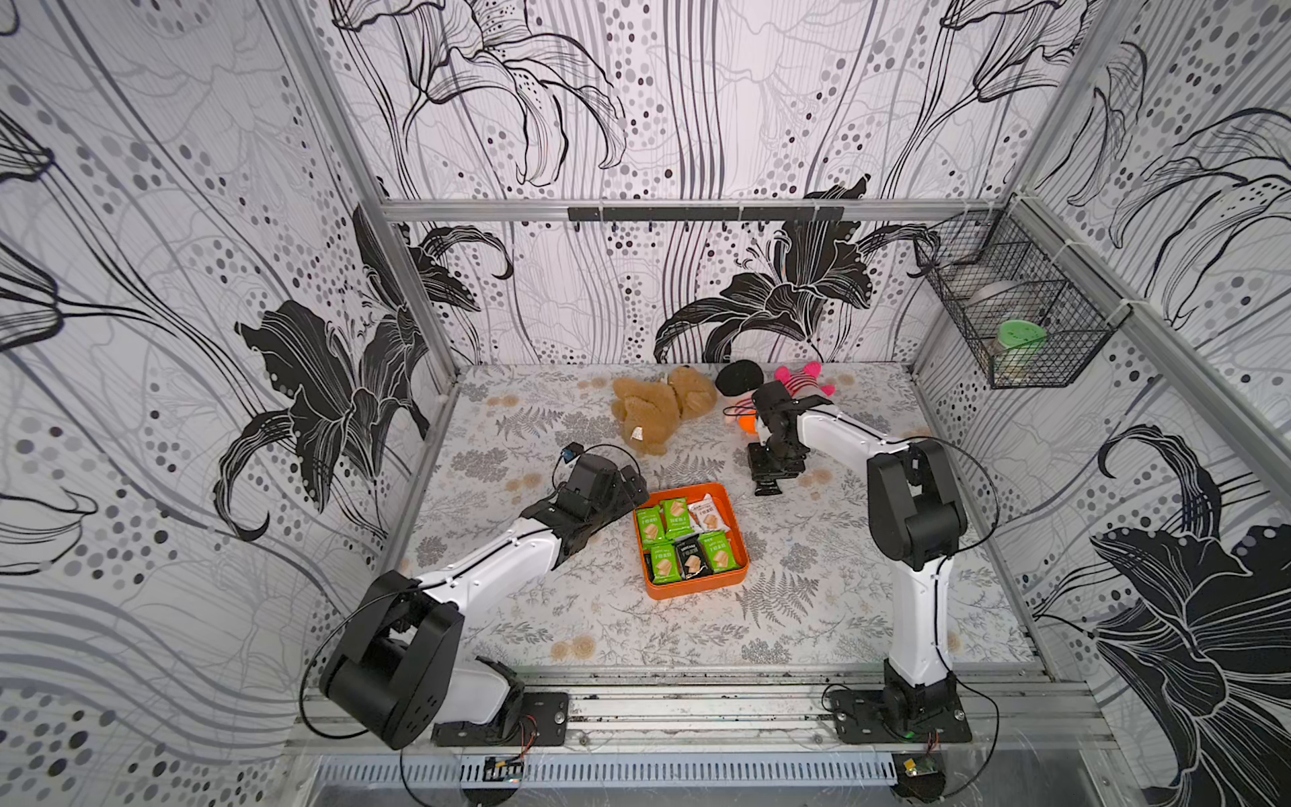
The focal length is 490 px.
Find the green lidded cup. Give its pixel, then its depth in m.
(1016, 361), 0.833 m
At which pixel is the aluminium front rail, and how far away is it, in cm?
(688, 706), 76.4 cm
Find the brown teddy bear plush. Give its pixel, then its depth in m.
(651, 413), 1.013 m
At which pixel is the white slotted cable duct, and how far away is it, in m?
(405, 771), 0.718 m
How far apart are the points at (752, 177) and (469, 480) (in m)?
0.826
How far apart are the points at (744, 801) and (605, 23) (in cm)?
114.5
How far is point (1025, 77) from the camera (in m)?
0.794
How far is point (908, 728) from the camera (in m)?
0.679
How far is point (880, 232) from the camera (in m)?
1.006
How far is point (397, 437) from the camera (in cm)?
104.5
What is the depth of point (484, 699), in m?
0.609
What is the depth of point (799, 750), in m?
0.733
